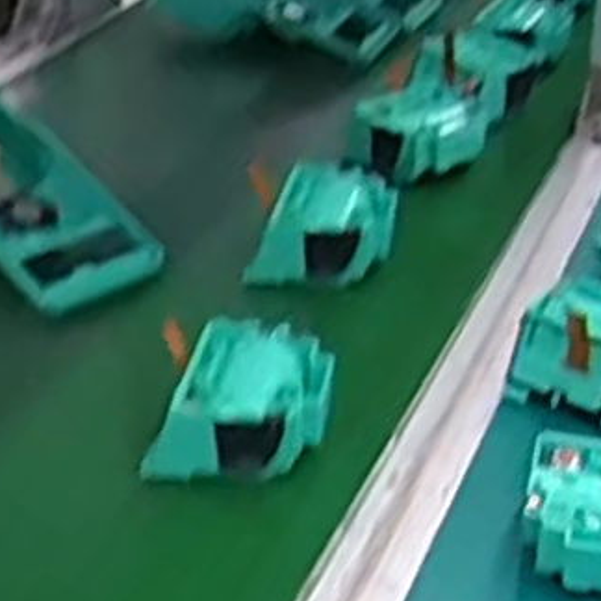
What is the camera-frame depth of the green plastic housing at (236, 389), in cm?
58.6
